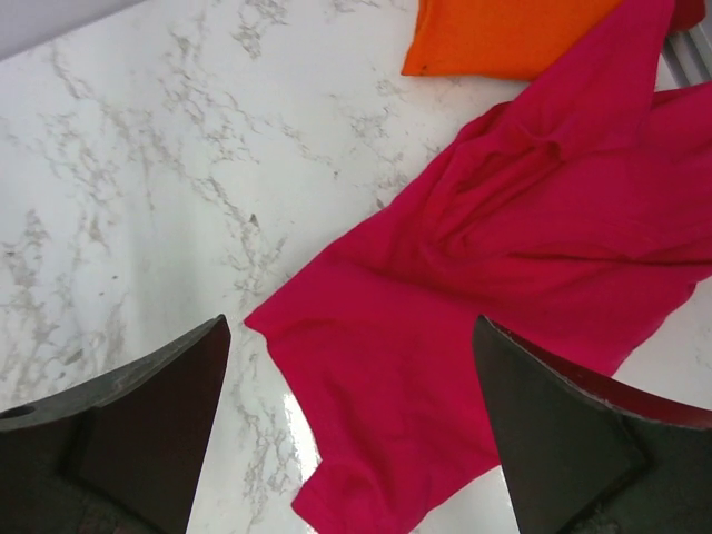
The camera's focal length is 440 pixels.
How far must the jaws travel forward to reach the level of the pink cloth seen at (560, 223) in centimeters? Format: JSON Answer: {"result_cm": 16.8}
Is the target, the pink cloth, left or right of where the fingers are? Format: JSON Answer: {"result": "right"}
